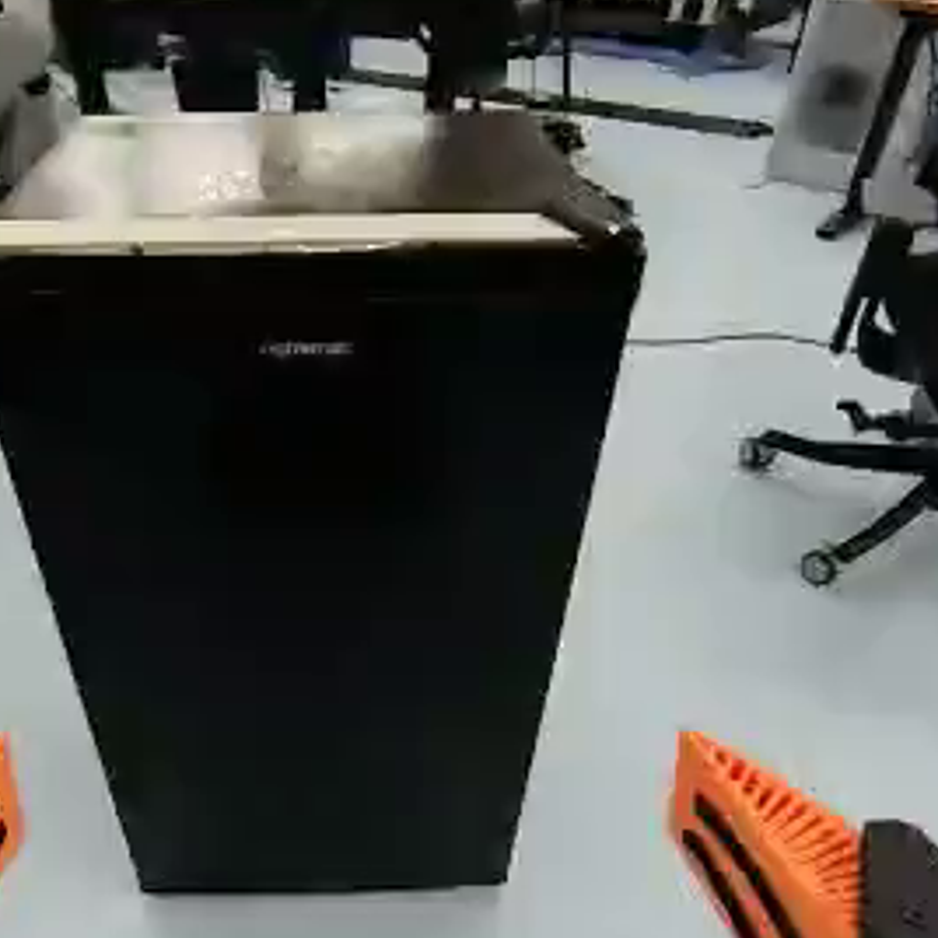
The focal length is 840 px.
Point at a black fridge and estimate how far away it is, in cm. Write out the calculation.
Position in the image: (295, 572)
Edge pixels: (19, 502), (589, 502)
Size in the image = 589 - 19 = 570 px
Real size ≈ 45.7 cm
Depth = focal length · real size / size in the image = 840 · 45.7 / 570 = 67.3 cm
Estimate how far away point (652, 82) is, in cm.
492.0
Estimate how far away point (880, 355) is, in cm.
138.5
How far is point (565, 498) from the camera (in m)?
0.676
